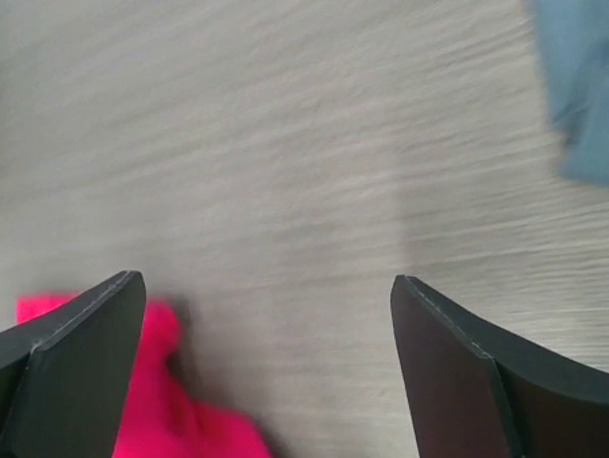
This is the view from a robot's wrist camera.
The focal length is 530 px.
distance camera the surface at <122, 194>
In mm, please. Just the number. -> 433
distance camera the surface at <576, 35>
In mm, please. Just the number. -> 258
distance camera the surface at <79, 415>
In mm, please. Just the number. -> 100
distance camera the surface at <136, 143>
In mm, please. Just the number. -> 428
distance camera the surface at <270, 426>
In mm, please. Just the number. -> 344
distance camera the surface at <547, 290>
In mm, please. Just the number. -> 268
